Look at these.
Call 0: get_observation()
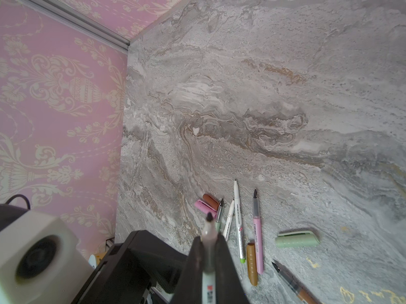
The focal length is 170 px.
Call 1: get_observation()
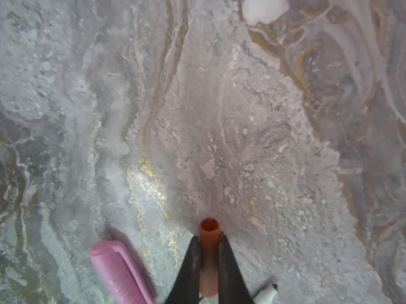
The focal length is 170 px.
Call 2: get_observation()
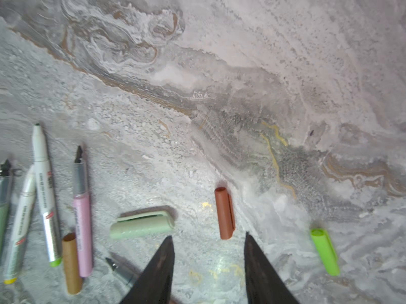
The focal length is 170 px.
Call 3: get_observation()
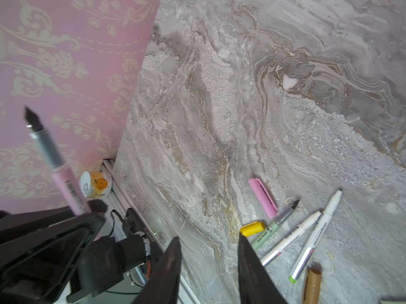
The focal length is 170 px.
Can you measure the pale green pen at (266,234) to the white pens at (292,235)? roughly 34 mm
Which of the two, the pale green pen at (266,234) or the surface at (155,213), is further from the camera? the surface at (155,213)
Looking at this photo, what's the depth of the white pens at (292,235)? roughly 224 mm
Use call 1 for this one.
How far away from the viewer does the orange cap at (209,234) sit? roughly 88 mm
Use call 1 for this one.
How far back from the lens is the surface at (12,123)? roughly 90 mm
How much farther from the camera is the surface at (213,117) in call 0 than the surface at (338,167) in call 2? 218 mm
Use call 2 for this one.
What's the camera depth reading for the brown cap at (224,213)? roughly 146 mm
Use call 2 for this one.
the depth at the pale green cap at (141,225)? roughly 156 mm
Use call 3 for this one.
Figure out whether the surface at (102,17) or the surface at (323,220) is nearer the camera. the surface at (323,220)
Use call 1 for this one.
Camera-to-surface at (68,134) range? roughly 90 mm
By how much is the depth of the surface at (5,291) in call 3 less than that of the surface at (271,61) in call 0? 150 mm
